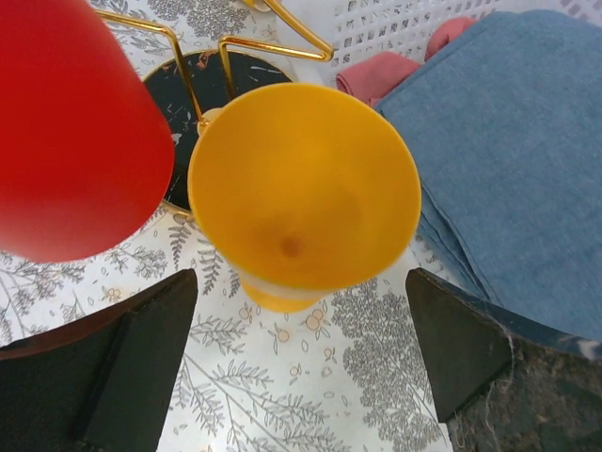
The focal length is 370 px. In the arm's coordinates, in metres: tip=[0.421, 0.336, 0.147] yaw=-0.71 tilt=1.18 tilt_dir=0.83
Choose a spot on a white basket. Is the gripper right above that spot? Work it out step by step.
White basket: at (362, 28)
Spot straight below the gripper: (288, 309)
Offset right in the image ≈ 0.048 m
Offset up in the image ≈ 0.198 m
Image right, in the arm's axes = (cos(yaw), sin(yaw)) = (cos(-0.71), sin(-0.71)) = (0.758, -0.652)
Image up, in the arm's axes = (-sin(yaw), cos(yaw)) = (0.652, 0.758)
Move = offset right · image right + offset up · image up = 0.048 · (0.758, -0.652) + 0.198 · (0.652, 0.758) = (0.165, 0.119) m
New position = tip + move = (0.421, 0.336) + (0.165, 0.119) = (0.586, 0.455) m
Distance to move = √(0.165² + 0.119²) = 0.203 m
Lined up (within 0.02 m)? 0.203 ≥ 0.02, so no
